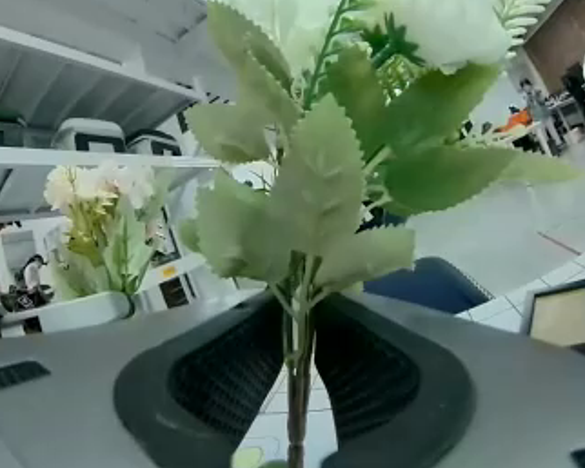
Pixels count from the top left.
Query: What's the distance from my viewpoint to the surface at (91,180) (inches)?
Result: 8.6 in
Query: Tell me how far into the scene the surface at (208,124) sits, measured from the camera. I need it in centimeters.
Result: 9.2 cm
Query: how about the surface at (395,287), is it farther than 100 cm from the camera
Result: No
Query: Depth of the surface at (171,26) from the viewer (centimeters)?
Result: 177.3 cm
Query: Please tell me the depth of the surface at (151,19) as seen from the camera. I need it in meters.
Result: 1.606 m
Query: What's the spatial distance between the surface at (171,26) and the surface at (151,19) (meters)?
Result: 0.206 m
